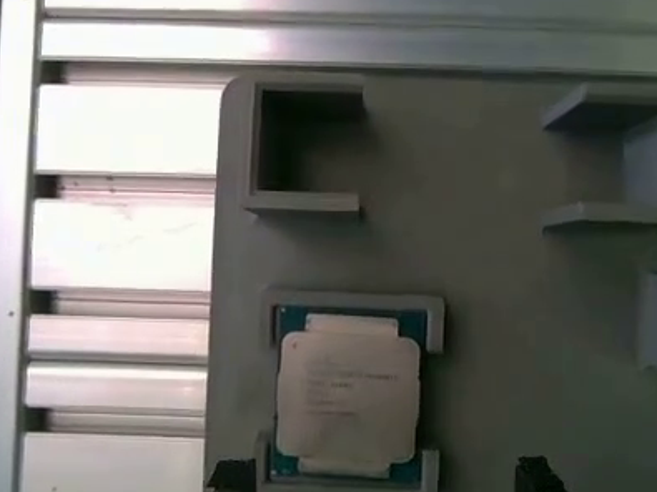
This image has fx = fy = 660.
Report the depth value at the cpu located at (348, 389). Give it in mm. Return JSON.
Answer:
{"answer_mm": 204}
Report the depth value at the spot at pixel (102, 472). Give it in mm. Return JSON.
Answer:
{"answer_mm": 229}
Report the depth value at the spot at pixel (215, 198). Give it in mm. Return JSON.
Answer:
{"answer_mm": 222}
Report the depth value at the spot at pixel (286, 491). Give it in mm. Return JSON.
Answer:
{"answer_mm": 208}
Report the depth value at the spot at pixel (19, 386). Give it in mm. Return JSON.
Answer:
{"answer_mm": 230}
